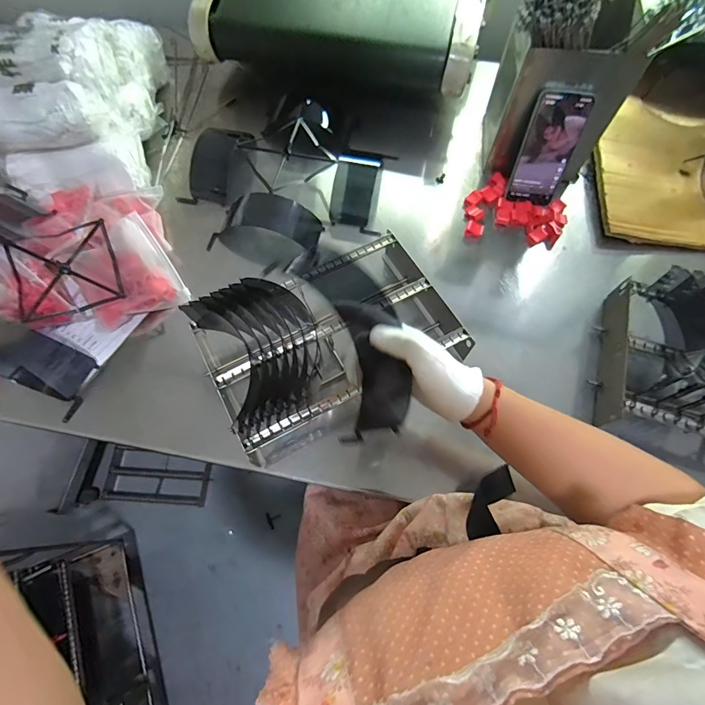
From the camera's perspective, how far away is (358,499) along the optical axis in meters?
0.512

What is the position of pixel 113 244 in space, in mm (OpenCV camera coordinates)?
(-333, -150, 539)

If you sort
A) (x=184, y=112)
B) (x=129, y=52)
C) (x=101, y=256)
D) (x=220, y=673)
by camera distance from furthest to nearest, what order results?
1. (x=220, y=673)
2. (x=184, y=112)
3. (x=129, y=52)
4. (x=101, y=256)

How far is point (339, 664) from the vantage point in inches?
8.97

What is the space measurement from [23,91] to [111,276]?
0.301 m

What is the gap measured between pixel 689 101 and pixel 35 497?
5.461ft

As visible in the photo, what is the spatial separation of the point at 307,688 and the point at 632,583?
19.2cm

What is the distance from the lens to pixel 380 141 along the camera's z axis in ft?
2.393

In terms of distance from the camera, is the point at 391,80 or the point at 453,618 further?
the point at 391,80

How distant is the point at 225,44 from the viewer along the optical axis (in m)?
0.672

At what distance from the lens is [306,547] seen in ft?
1.681

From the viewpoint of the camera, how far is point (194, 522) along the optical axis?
4.001 feet

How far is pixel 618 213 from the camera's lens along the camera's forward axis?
2.003 feet

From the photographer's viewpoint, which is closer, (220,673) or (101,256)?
(101,256)

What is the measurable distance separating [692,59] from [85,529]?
1.798 m

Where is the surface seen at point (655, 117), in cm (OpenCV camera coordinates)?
(53.6, -41.7, 68.7)

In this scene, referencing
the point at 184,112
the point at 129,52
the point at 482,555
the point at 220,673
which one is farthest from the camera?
the point at 220,673

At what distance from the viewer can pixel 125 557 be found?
110.1 centimetres

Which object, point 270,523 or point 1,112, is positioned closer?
point 1,112

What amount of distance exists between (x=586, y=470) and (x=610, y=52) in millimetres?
520

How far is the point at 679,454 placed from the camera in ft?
1.708

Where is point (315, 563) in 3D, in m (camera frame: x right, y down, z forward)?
(-0.048, 0.270, 0.497)

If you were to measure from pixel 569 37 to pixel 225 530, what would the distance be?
1369 millimetres
